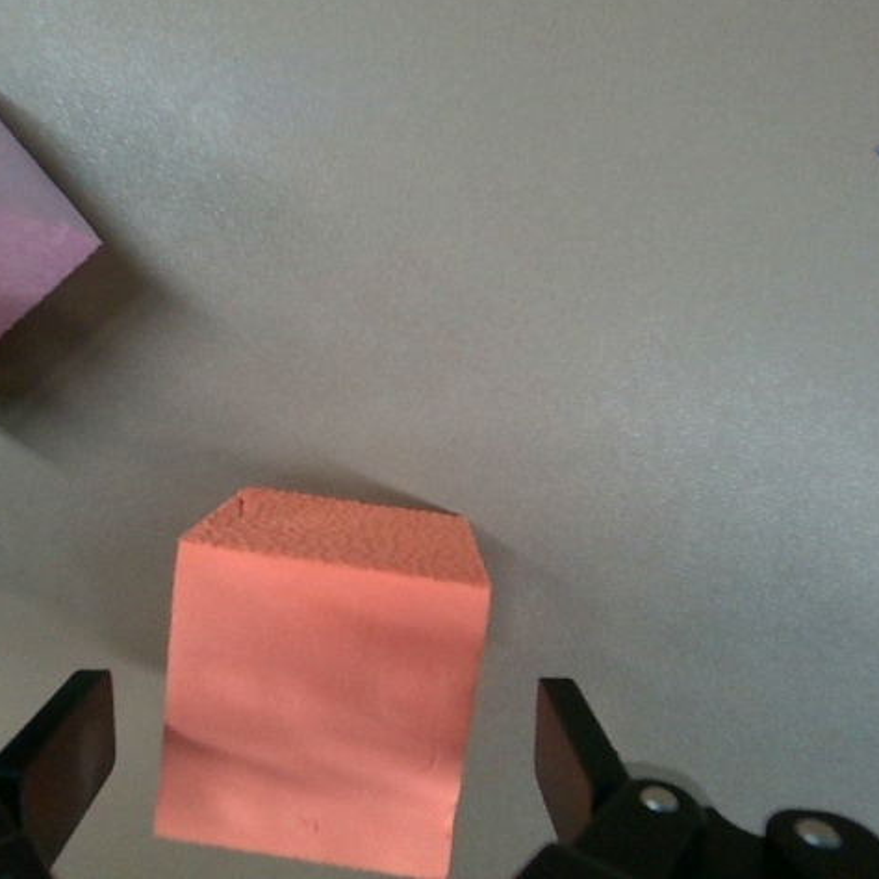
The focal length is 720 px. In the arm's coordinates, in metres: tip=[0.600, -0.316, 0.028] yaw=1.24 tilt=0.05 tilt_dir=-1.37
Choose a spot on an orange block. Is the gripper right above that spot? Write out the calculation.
Orange block: pixel (318, 703)
Where the gripper would land: (326, 713)
Error right in the picture ~ 0.002 m
Error up in the picture ~ 0.016 m
Picture right, in the arm's axes = (cos(yaw), sin(yaw)) = (cos(1.24), sin(1.24)) = (0.325, 0.946)
Picture up, in the arm's axes = (-sin(yaw), cos(yaw)) = (-0.946, 0.325)
Move = error right * picture right + error up * picture up = 0.002 * (0.325, 0.946) + 0.016 * (-0.946, 0.325) = (-0.014, 0.007) m
Target = tip + move = (0.600, -0.316) + (-0.014, 0.007) = (0.586, -0.309) m
Length of the move = sqrt((-0.014)**2 + 0.007**2) = 0.016 m
Lined up (within 0.02 m)? 0.016 < 0.02, so yes
